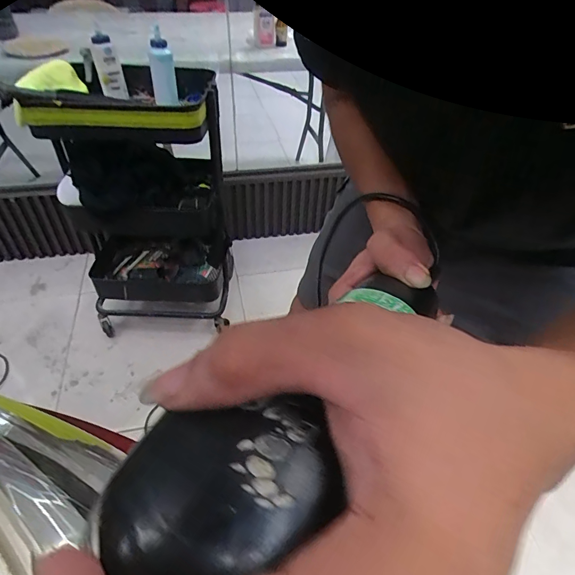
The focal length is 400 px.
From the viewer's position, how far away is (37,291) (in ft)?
4.81

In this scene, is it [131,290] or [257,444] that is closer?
[257,444]

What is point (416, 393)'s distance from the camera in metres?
0.10

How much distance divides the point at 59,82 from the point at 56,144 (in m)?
0.15

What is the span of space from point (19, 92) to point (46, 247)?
80.7 cm

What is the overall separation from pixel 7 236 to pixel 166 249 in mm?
638

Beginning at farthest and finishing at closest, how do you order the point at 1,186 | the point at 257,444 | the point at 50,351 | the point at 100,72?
the point at 1,186, the point at 50,351, the point at 100,72, the point at 257,444

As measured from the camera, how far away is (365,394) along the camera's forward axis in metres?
0.10

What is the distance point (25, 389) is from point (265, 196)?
3.578 ft

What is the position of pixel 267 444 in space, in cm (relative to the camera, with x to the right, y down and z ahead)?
(-0.6, 4.3, 10.9)

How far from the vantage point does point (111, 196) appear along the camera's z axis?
1.08 m

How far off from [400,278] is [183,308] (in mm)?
1164

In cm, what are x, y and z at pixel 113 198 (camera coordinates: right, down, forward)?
(-48.1, -24.6, 109.3)

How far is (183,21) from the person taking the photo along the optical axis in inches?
57.76

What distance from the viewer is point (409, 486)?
8.7 centimetres

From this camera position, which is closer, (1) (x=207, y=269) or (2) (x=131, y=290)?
(2) (x=131, y=290)

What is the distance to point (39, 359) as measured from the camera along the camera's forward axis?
1.30m

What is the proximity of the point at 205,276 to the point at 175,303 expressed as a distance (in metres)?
0.14

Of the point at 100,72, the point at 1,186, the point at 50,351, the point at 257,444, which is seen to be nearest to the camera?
the point at 257,444

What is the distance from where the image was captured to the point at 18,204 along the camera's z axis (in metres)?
1.42

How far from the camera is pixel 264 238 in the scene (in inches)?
70.54

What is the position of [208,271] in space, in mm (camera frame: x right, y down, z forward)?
(-273, -56, 1378)

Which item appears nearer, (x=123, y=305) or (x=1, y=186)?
(x=123, y=305)
